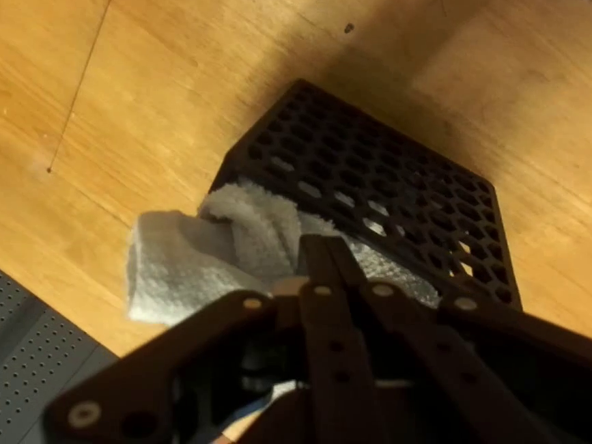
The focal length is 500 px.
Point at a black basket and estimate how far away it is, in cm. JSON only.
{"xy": [364, 178], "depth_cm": 23.5}
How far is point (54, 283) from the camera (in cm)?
48.8
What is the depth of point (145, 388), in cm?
9.2
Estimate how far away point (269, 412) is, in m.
0.090
